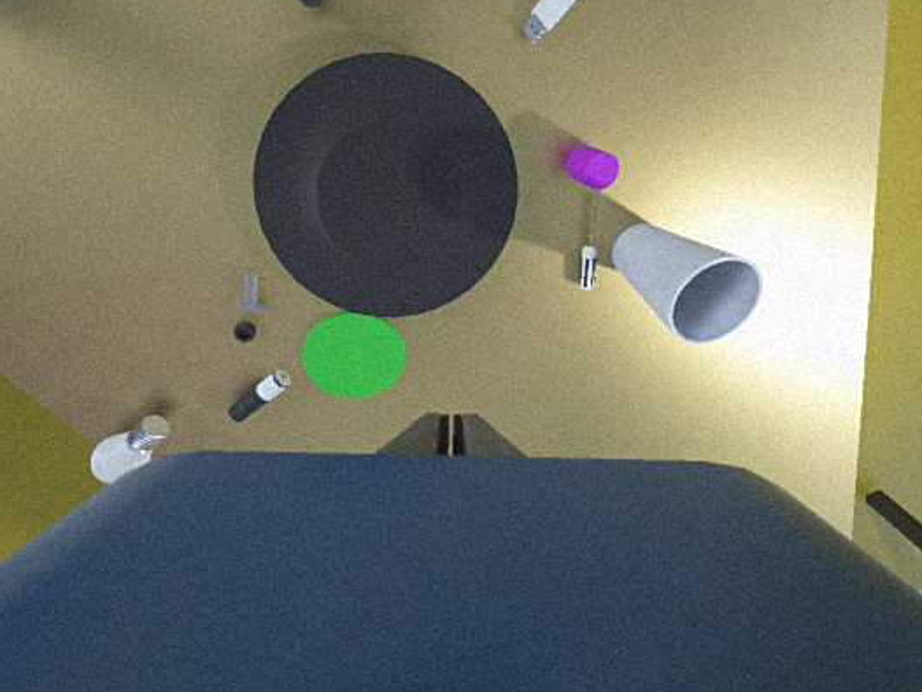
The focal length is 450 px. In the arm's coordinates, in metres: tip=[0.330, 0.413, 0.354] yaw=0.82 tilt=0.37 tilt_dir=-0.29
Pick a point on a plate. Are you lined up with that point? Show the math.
Plate: pixel (386, 184)
Where the gripper would land: (395, 182)
Gap right in the image ≈ -0.008 m
Gap up in the image ≈ -0.002 m
Image right, in the arm's axes = (cos(yaw), sin(yaw)) = (cos(0.82), sin(0.82)) = (0.682, 0.731)
Image up, in the arm's axes = (-sin(yaw), cos(yaw)) = (-0.731, 0.682)
Move = gap right · image right + gap up · image up = -0.008 · (0.682, 0.731) + (-0.002) · (-0.731, 0.682) = (-0.004, -0.007) m
New position = tip + move = (0.330, 0.413) + (-0.004, -0.007) = (0.326, 0.406) m
Length of the move = √((-0.004)² + (-0.007)²) = 0.008 m
Lined up (within 0.02 m)? 0.008 < 0.02, so yes
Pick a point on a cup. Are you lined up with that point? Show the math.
Cup: pixel (703, 296)
Where the gripper would land: (395, 182)
Gap right in the image ≈ 0.251 m
Gap up in the image ≈ -0.086 m
Image right, in the arm's axes = (cos(yaw), sin(yaw)) = (cos(0.82), sin(0.82)) = (0.682, 0.731)
Image up, in the arm's axes = (-sin(yaw), cos(yaw)) = (-0.731, 0.682)
Move = gap right · image right + gap up · image up = 0.251 · (0.682, 0.731) + (-0.086) · (-0.731, 0.682) = (0.234, 0.125) m
New position = tip + move = (0.330, 0.413) + (0.234, 0.125) = (0.564, 0.538) m
Length of the move = √(0.234² + 0.125²) = 0.265 m
Lined up (within 0.02 m)? 0.265 ≥ 0.02, so no
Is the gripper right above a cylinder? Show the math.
Cylinder: pixel (593, 167)
Where the gripper would land: (395, 182)
Gap right in the image ≈ 0.151 m
Gap up in the image ≈ 0.015 m
Image right, in the arm's axes = (cos(yaw), sin(yaw)) = (cos(0.82), sin(0.82)) = (0.682, 0.731)
Image up, in the arm's axes = (-sin(yaw), cos(yaw)) = (-0.731, 0.682)
Move = gap right · image right + gap up · image up = 0.151 · (0.682, 0.731) + 0.015 · (-0.731, 0.682) = (0.092, 0.121) m
New position = tip + move = (0.330, 0.413) + (0.092, 0.121) = (0.422, 0.534) m
Length of the move = √(0.092² + 0.121²) = 0.152 m
Lined up (within 0.02 m)? 0.152 ≥ 0.02, so no
